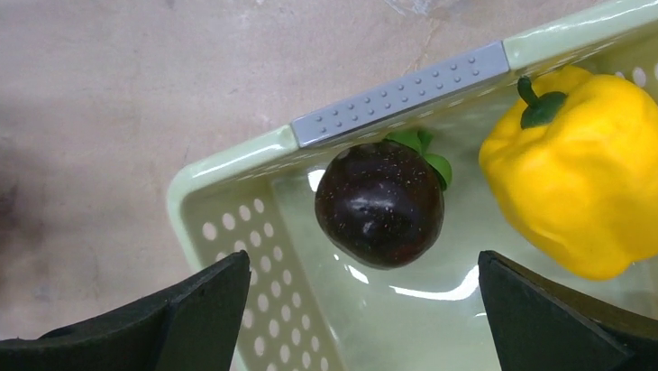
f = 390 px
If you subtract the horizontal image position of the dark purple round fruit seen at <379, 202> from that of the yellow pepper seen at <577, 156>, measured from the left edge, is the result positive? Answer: yes
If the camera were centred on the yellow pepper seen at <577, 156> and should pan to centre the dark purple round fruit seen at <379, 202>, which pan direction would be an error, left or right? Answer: right
